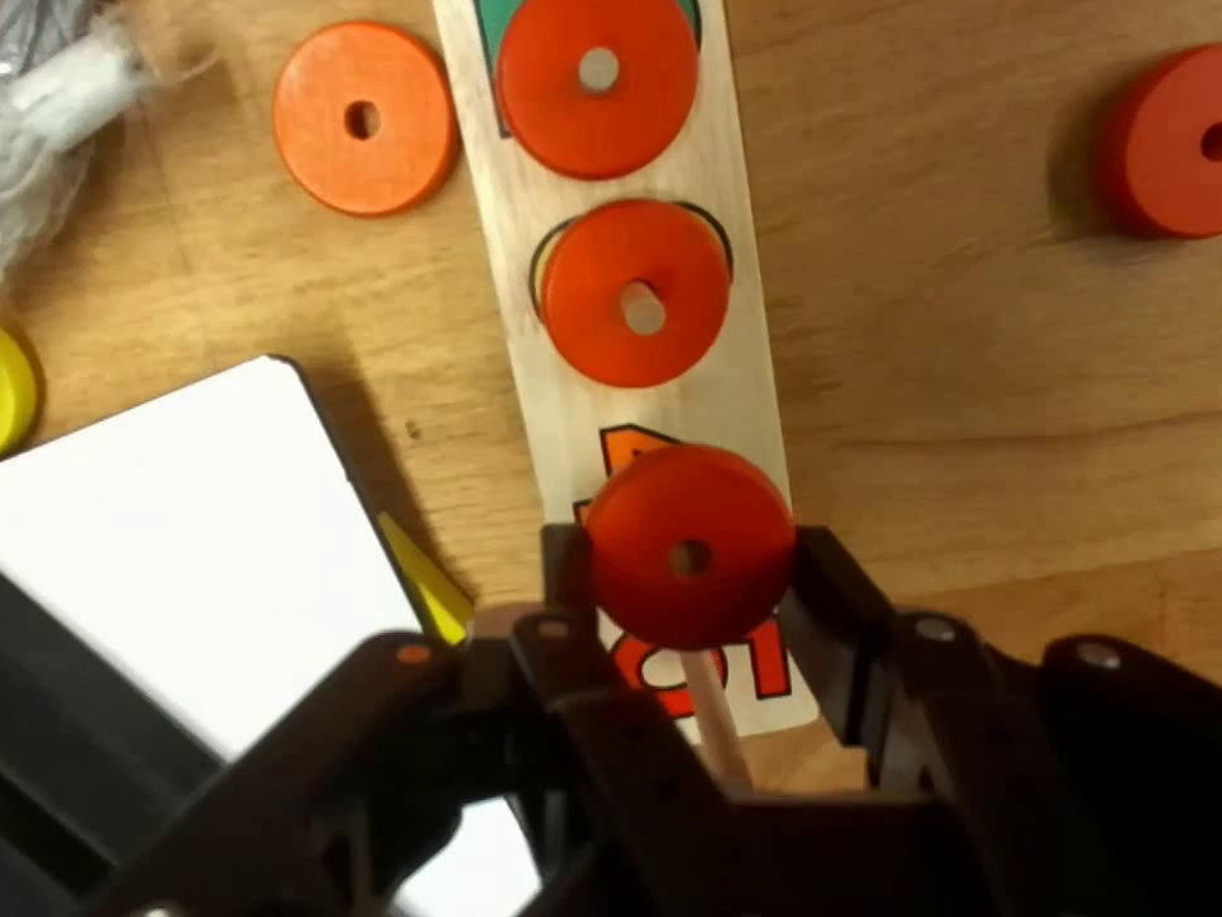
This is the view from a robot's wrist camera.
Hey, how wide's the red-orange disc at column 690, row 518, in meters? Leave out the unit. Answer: 0.034
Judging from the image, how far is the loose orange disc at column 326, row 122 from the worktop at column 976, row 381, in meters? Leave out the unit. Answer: 0.149
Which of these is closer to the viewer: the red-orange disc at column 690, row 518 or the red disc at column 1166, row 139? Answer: red-orange disc
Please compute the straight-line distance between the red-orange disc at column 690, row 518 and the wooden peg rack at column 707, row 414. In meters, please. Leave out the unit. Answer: 0.056
